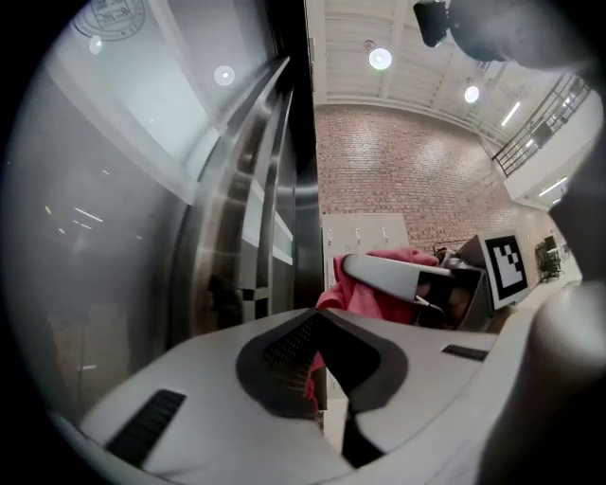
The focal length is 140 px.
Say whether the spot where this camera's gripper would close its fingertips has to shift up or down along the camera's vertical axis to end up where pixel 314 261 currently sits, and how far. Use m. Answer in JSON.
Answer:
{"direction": "down", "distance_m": 0.129}

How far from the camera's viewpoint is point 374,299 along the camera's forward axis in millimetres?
130

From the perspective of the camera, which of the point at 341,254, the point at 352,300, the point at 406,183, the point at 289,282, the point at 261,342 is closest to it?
the point at 261,342

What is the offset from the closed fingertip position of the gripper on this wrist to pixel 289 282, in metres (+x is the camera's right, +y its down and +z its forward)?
(-0.145, 0.249, 0.864)

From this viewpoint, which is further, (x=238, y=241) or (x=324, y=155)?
(x=324, y=155)

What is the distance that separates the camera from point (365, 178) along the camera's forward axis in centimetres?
208.9

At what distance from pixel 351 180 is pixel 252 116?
6.424 ft

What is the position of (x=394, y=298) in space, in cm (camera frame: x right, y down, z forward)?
(8.6, 6.0, 12.6)

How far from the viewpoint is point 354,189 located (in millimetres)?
2033

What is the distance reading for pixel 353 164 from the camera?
7.185 ft

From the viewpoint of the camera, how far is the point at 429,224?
1806 millimetres

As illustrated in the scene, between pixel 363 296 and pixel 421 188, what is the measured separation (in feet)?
9.220

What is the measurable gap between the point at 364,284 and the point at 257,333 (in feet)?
0.368

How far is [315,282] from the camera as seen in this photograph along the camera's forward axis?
3.662 feet

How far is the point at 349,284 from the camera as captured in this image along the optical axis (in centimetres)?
15.1

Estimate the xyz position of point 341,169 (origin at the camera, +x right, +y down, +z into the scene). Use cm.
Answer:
(53.1, -116.0, 216.6)

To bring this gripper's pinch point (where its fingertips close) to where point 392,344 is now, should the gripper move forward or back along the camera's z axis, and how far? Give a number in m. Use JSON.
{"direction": "back", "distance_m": 0.055}

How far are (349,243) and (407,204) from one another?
4.526 ft

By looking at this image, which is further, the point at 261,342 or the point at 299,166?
the point at 299,166

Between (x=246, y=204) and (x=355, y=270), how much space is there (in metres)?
0.390

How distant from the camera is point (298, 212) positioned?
1305 millimetres

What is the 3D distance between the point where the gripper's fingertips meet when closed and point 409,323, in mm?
102

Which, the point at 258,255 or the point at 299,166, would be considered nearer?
the point at 258,255

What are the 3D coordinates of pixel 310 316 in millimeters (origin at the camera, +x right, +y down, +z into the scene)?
(1, 55, 95)

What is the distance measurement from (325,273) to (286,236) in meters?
0.554

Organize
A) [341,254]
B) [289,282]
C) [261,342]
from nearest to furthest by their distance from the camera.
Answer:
[261,342], [289,282], [341,254]

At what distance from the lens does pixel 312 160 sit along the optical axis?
1499mm
